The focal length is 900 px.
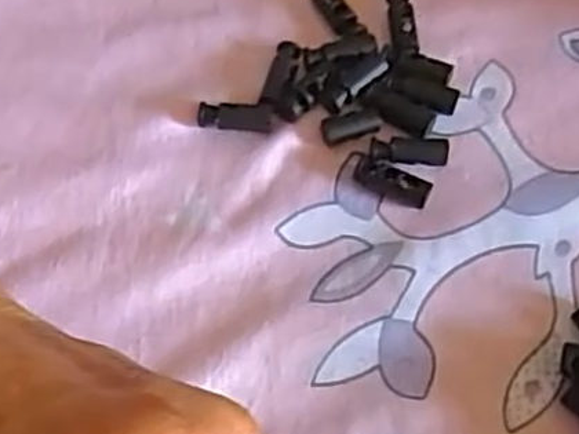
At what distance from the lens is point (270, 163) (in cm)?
29.3

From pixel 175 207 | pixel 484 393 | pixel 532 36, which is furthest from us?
pixel 532 36

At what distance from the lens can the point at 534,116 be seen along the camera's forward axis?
11.89 inches

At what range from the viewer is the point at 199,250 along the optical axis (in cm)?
27.8

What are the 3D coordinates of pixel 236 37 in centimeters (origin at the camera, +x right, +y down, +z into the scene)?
(-1.9, -6.2, 31.6)

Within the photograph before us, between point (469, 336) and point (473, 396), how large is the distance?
0.058 ft

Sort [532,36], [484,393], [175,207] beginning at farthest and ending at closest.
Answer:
[532,36], [175,207], [484,393]

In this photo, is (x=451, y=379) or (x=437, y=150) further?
(x=437, y=150)

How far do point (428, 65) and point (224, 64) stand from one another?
68mm

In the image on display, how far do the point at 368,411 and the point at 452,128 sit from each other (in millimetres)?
100

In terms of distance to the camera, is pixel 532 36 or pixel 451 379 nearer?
pixel 451 379

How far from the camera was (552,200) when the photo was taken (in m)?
0.288

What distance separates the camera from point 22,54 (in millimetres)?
315

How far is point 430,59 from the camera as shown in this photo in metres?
0.306

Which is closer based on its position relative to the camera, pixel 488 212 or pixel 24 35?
pixel 488 212

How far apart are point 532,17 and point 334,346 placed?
0.465 ft

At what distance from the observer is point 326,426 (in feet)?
0.835

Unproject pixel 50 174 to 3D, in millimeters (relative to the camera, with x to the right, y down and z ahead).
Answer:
(-78, -14, 291)

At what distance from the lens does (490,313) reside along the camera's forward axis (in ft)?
0.888

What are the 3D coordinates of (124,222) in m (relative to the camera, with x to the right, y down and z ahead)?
(-0.052, 0.002, 0.284)

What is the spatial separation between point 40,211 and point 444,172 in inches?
5.10

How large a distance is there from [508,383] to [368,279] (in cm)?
5.0

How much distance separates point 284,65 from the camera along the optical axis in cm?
30.6
